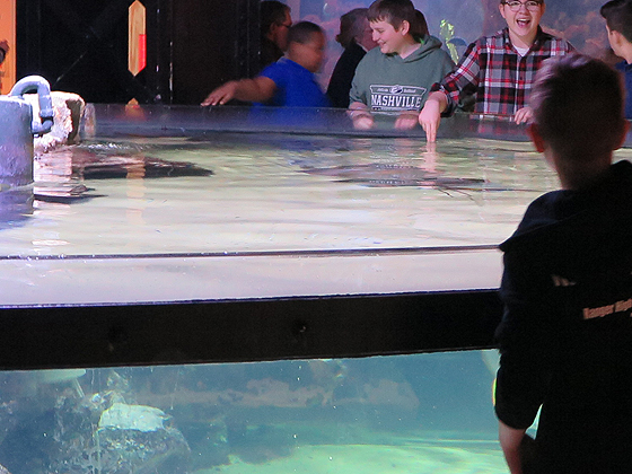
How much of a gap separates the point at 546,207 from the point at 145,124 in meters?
5.40

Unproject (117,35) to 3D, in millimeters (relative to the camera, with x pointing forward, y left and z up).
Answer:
(8744, 1204, 1238)

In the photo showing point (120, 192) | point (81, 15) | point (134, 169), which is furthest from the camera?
point (81, 15)

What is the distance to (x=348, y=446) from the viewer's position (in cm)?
203

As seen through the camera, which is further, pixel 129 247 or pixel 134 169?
pixel 134 169

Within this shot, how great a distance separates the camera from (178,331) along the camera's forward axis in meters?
1.84

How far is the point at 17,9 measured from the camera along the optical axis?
28.3 feet

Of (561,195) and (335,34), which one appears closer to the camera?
(561,195)

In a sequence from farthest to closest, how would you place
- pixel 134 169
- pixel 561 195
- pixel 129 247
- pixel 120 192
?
1. pixel 134 169
2. pixel 120 192
3. pixel 129 247
4. pixel 561 195

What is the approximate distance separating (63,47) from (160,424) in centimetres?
693

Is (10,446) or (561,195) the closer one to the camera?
(561,195)

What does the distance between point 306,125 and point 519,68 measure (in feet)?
3.70

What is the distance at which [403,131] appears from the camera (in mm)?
6159

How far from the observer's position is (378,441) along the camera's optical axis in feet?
6.68

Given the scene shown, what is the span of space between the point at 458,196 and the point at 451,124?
106 inches

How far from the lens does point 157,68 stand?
8.86 metres

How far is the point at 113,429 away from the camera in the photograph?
2.12 meters

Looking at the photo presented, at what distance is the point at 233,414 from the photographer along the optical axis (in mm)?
2008

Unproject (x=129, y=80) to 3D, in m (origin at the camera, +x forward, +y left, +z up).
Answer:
(8.97, 1.17, 0.99)

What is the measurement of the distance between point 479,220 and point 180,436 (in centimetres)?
108

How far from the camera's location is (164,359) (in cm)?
185

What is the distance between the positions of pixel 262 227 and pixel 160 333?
3.36 ft

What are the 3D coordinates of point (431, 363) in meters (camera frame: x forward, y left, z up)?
(1.99, -0.17, -0.18)
